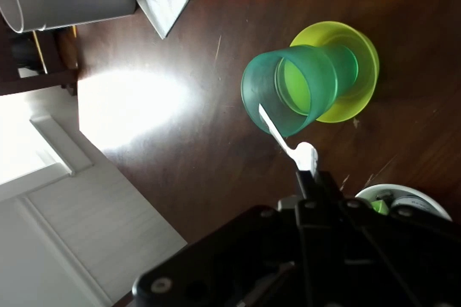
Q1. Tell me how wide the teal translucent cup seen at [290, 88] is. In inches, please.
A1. 3.2 in

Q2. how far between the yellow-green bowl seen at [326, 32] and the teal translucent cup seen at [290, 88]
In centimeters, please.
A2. ~8.1 cm

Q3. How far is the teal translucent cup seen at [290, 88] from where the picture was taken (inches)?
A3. Close to 14.9 in.

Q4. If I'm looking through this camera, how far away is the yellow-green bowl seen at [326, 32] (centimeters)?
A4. Estimated at 38.1 cm.

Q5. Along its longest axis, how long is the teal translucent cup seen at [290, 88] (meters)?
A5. Estimated 0.137 m.

